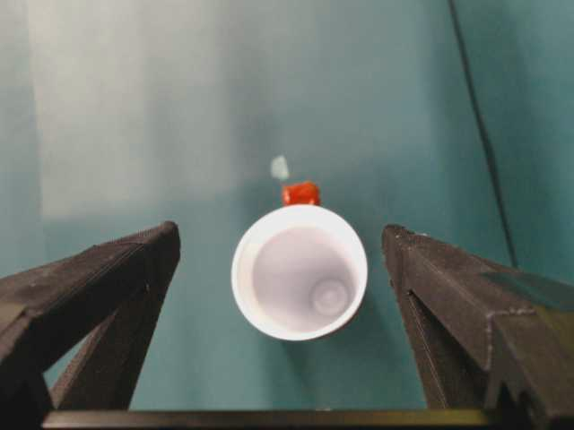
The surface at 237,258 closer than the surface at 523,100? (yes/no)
yes
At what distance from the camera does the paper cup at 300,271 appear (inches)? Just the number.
14.8
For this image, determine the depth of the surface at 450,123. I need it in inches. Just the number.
16.5
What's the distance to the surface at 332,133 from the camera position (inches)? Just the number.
16.6
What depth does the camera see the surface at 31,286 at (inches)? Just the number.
2.9
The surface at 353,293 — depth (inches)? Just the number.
14.1
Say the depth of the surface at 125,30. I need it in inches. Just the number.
17.6
